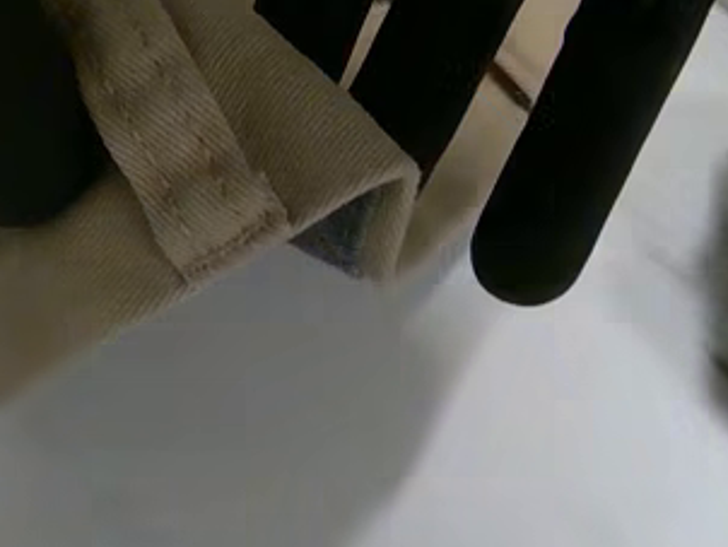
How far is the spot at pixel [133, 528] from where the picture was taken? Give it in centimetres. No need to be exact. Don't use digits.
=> twelve centimetres
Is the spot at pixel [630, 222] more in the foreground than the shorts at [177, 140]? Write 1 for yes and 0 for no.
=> 0
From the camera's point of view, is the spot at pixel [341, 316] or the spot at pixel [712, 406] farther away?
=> the spot at pixel [712, 406]
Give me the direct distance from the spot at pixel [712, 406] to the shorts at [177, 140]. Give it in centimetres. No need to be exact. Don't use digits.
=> eighteen centimetres
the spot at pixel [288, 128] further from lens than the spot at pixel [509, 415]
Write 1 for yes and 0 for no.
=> 0
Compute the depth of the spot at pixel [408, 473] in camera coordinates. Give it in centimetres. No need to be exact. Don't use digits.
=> sixteen centimetres
